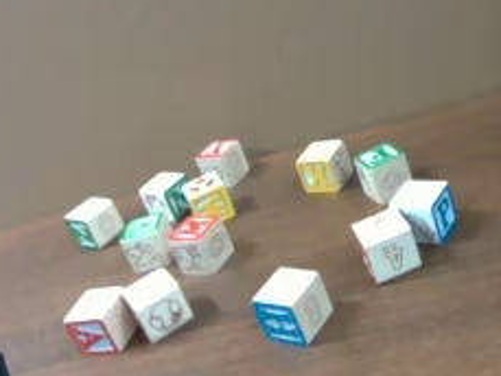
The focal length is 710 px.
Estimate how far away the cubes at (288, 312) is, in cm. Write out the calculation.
Actual size: about 4.6 cm
Edges: (270, 337), (318, 272)
Size in the image = sqrt((318 - 270)^2 + (337 - 272)^2) = 81 px
Distance = focal length * actual size / size in the image = 710 * 4.6 / 81 = 40.3 cm
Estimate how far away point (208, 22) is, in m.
0.595
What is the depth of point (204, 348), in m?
0.421
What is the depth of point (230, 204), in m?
0.557
